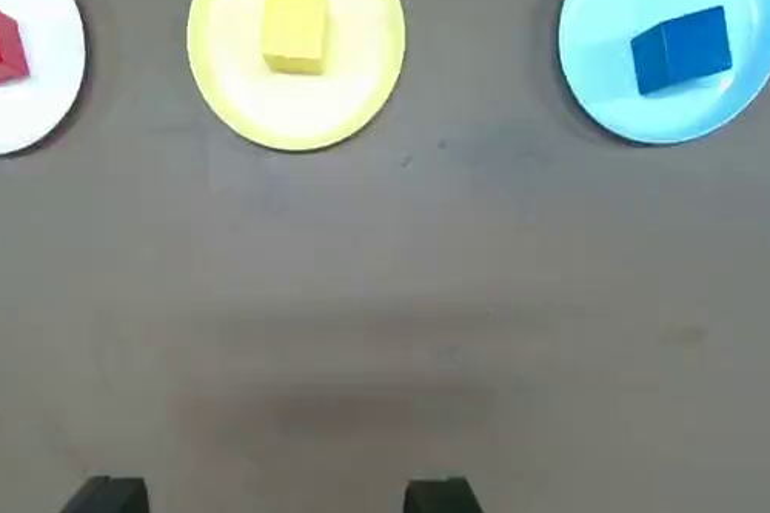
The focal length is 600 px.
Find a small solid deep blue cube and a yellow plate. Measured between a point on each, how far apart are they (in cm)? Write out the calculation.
Small solid deep blue cube: at (681, 50), depth ≈ 46.8 cm
Yellow plate: at (281, 111), depth ≈ 52.2 cm
Offset across the image ≈ 32.2 cm
Depth offset = 52.2 - 46.8 = 5.4 cm
Total distance = sqrt(offset across the image^2 + depth offset^2) = sqrt(32.2^2 + 5.4^2) = 32.6 cm
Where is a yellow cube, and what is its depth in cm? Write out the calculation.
Pixel: (294, 19)
Edges: (262, 31), (327, 31)
Apparent size = 327 - 262 = 65 px
True size ≈ 5.1 cm
Depth = focal length * true size / apparent size = 600 * 5.1 / 65 = 47.1 cm
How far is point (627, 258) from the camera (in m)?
0.544
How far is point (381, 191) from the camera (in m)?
0.539
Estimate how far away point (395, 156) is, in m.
0.533
